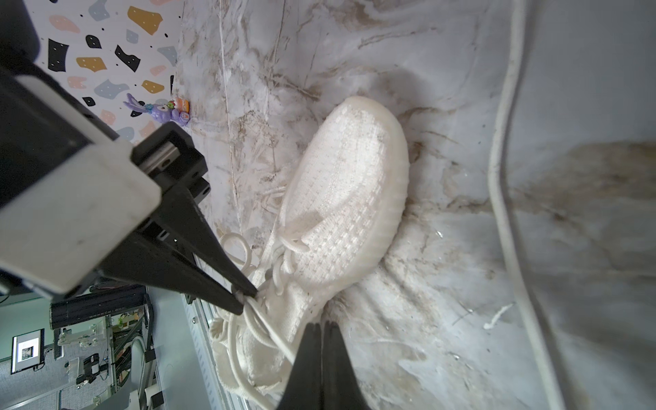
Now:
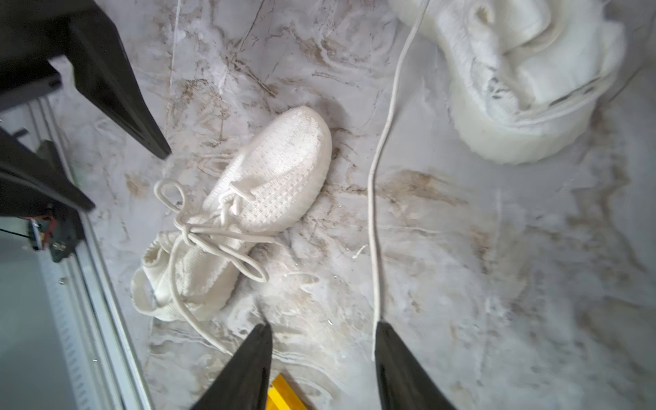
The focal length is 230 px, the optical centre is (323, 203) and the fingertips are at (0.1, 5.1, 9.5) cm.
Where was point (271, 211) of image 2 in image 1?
[333, 262]
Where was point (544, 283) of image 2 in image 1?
out of view
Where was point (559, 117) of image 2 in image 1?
out of view
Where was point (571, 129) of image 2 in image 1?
out of view
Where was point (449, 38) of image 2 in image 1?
out of view
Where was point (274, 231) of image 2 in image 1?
[345, 285]
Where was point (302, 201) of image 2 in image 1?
[375, 239]
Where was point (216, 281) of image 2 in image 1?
[285, 358]
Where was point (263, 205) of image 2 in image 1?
[321, 255]
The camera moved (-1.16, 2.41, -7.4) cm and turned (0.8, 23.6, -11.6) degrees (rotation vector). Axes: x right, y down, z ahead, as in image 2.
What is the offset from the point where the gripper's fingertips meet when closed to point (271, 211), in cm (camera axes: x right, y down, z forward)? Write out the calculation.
Match in image 1: (333, 262)
Lens distortion: small
Corrected for the turn = (333, 262) rotated by (-0.8, -23.6, 11.6) degrees = (221, 261)
Disparity in x = 221 − 271 = -50 px
Pixels from centre = 221 − 323 = -102 px
Depth = (focal length × move right − pixels from centre × move ahead) ÷ disparity = (230 × (-1.16) − (-102) × (-7.4)) ÷ (-50) = (-266.8 − 754.8) ÷ (-50) = -1021.6 ÷ (-50) = 20.4 cm
Right of the camera = (x − centre x) × depth ÷ focal length = (271 − 323) × 20.4 ÷ 230 = -4.6 cm
Down from the camera = (y − centre y) × depth ÷ focal length = (211 − 203) × 20.4 ÷ 230 = 0.7 cm
Offset = (right, down, depth) − fingertips = (-4.6, 0.7, 20.4) − (0.1, 5.1, 9.5) = (-4.7, -4.4, 10.9) cm
Between the fingers? no
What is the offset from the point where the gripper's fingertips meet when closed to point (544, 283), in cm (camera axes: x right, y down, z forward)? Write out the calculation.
Match in image 1: out of view, so can't triangulate
Estimated depth ≈ 16.3 cm
Right of the camera ≈ 15.7 cm
Down from the camera ≈ 5.3 cm
Offset = (right, down, depth) − fingertips = (15.7, 5.3, 16.3) − (0.1, 5.1, 9.5) = (15.6, 0.2, 6.8) cm
Between the fingers? no
